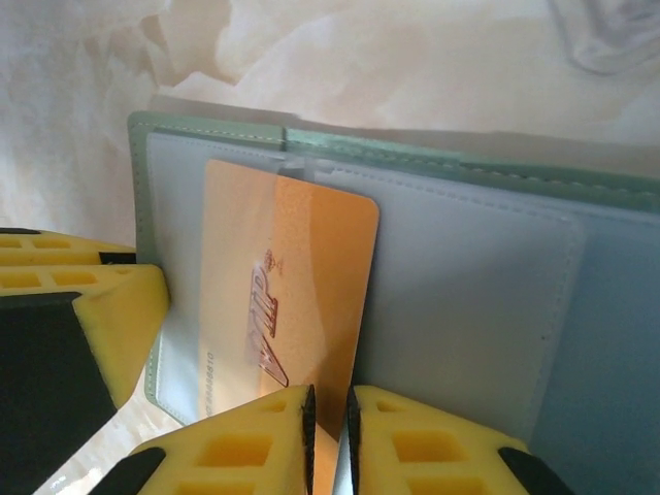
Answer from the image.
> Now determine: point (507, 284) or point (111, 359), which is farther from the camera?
I think point (111, 359).
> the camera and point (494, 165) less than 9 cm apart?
yes
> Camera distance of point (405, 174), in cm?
Around 7.9 cm.
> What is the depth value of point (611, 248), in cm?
I'd say 6.4 cm.
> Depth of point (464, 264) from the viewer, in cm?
Depth: 7.3 cm.
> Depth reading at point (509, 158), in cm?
7.3 cm from the camera.
